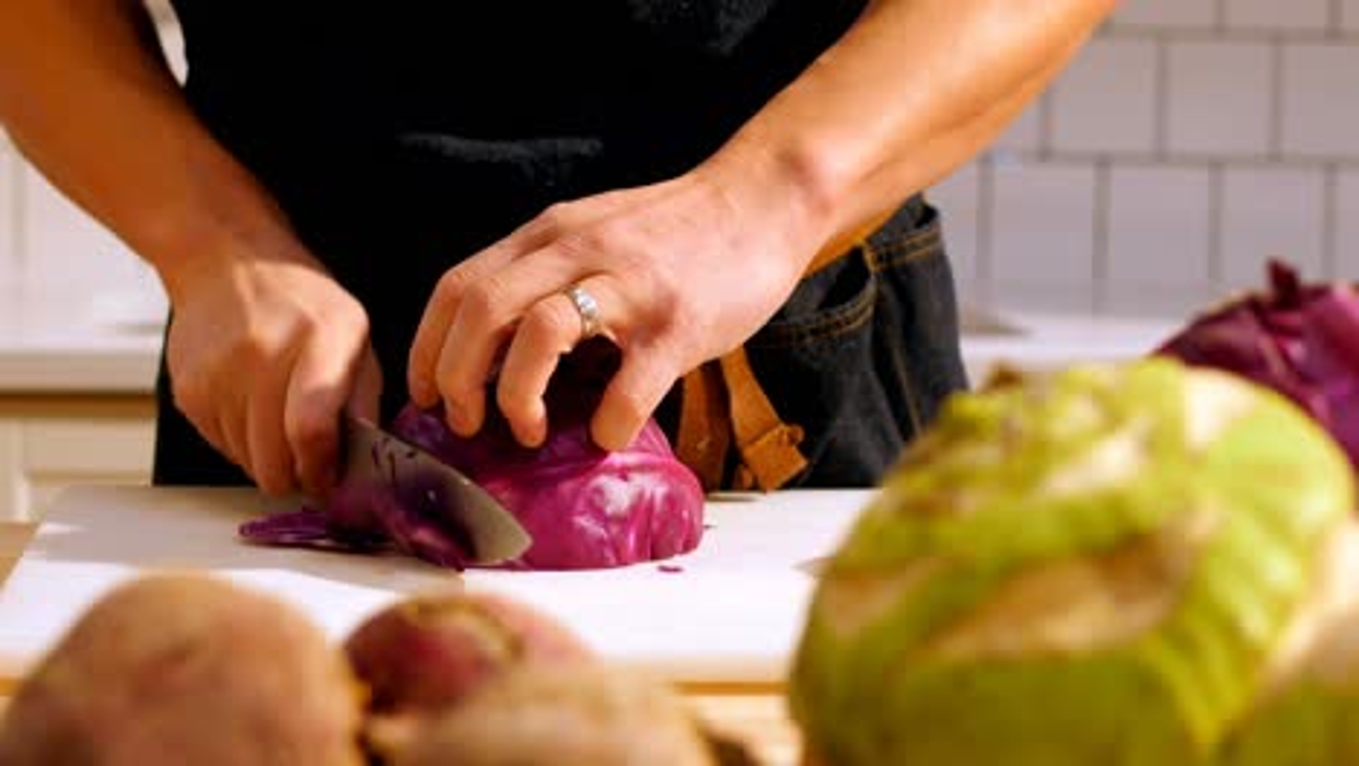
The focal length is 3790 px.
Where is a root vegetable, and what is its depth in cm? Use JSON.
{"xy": [451, 648], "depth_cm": 103.7}
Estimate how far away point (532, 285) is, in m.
1.645
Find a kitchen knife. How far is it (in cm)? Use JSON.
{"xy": [434, 491], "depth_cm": 160.3}
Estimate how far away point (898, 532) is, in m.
1.008
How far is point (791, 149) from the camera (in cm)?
172.0
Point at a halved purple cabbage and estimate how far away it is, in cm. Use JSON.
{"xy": [527, 486], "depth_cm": 165.6}
